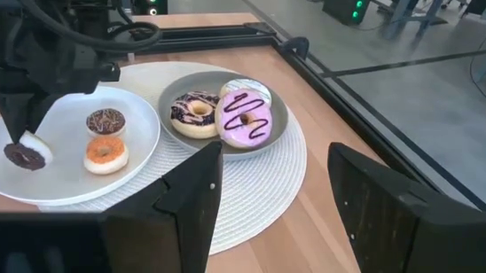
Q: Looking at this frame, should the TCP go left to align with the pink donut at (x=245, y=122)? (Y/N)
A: Y
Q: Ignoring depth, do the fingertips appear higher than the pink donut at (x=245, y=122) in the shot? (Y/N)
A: N
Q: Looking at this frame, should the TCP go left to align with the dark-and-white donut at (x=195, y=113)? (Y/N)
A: Y
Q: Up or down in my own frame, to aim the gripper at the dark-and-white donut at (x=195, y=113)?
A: down
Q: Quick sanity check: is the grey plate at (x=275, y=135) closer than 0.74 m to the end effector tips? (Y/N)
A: Y
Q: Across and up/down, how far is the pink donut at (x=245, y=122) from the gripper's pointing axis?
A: 0.02 m left; 0.09 m down
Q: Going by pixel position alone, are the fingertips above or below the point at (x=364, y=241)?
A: above
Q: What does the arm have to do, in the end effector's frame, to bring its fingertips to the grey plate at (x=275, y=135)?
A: 0.03 m right; 0.12 m down; 0.28 m forward
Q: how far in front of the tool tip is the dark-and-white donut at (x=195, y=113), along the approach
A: around 0.28 m
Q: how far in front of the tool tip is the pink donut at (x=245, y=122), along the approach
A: around 0.26 m
